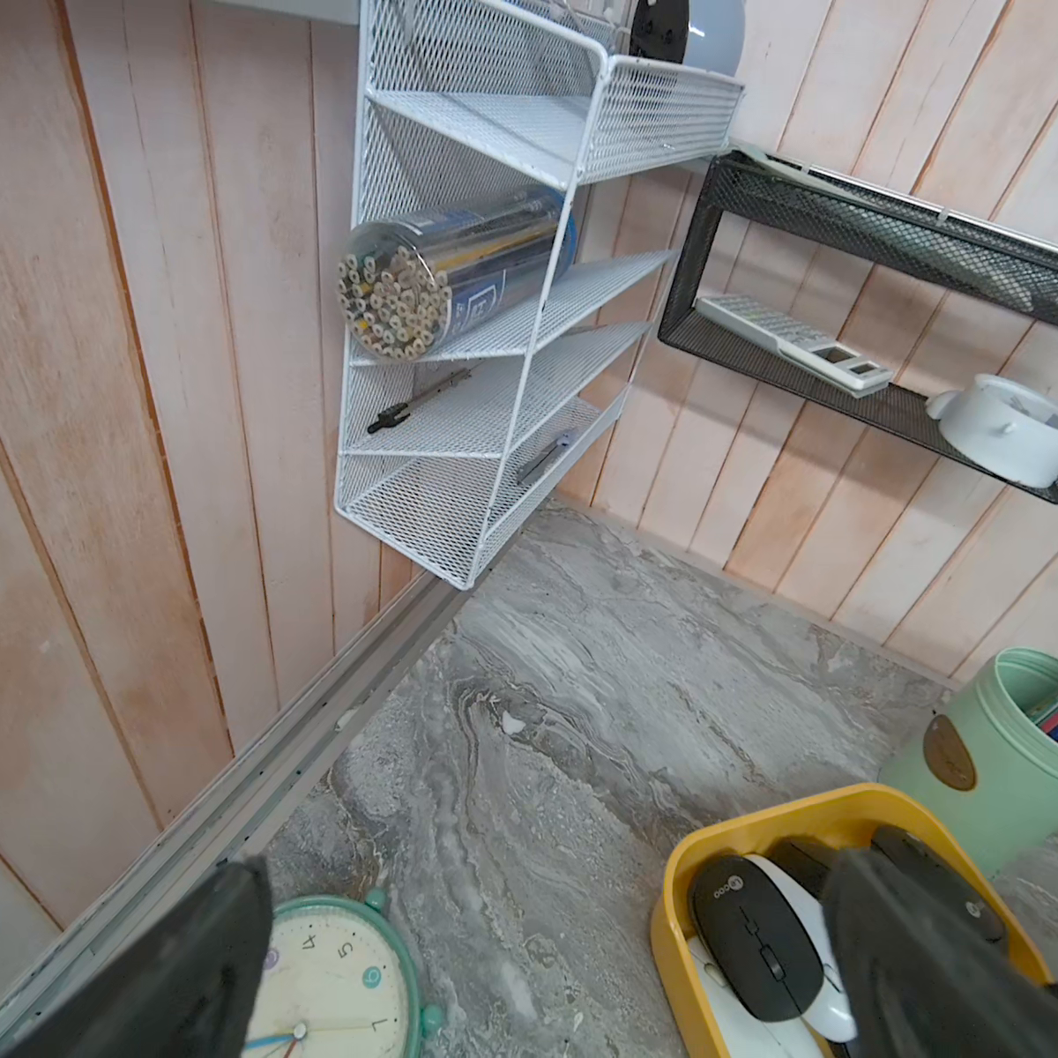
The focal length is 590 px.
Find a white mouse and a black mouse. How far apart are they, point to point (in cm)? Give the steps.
White mouse: at (825, 1016), depth ≈ 34.7 cm
Black mouse: at (755, 938), depth ≈ 35.8 cm
Gap across the image ≈ 5.2 cm
Depth gap = 35.8 − 34.7 = 1.1 cm
Straight-line distance = √(gap across the image² + depth gap²) = √(5.2² + 1.1²) = 5.3 cm
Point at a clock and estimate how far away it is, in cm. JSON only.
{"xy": [338, 1004], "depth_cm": 33.7}
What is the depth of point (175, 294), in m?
0.305
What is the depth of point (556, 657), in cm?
55.3
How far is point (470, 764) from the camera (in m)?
0.459
